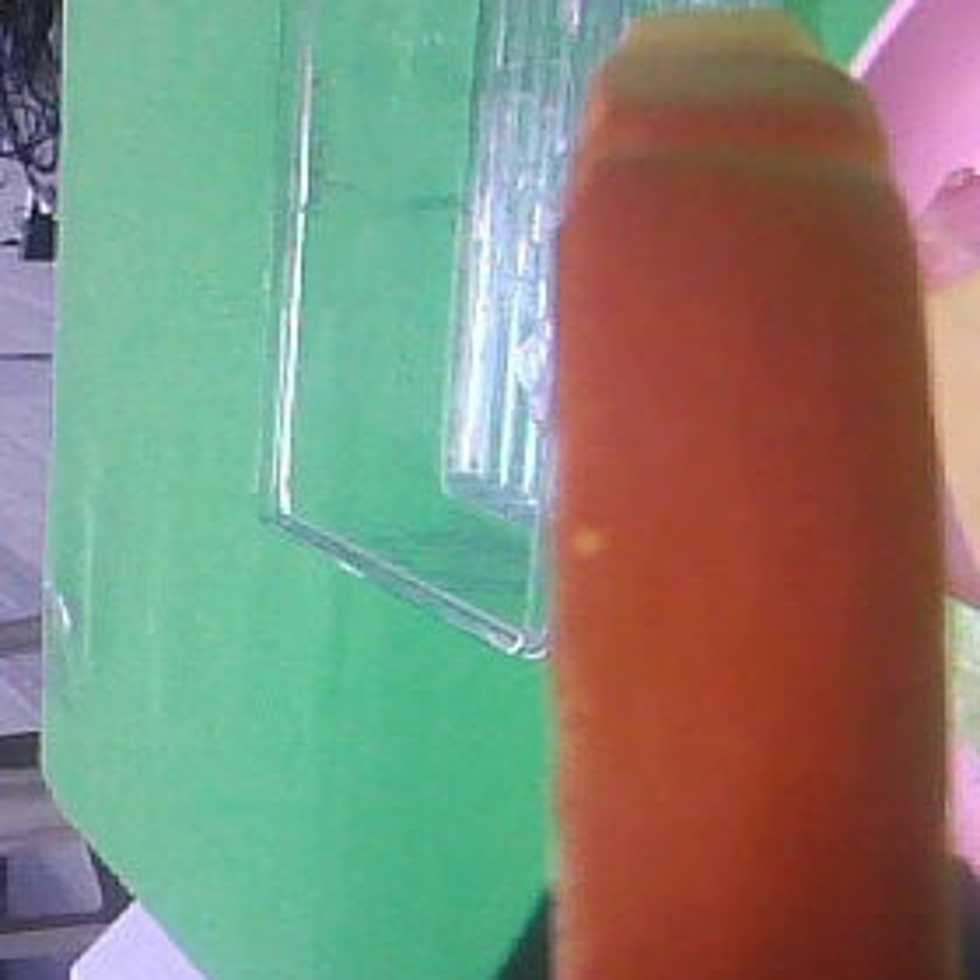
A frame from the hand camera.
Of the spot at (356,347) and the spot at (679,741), the spot at (679,741) is higher.
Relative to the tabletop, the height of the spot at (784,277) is 172 mm.
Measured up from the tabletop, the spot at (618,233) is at 177 mm.
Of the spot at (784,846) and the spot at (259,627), the spot at (784,846) is higher.
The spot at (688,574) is 176 mm above the tabletop.
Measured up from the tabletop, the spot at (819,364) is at 171 mm.
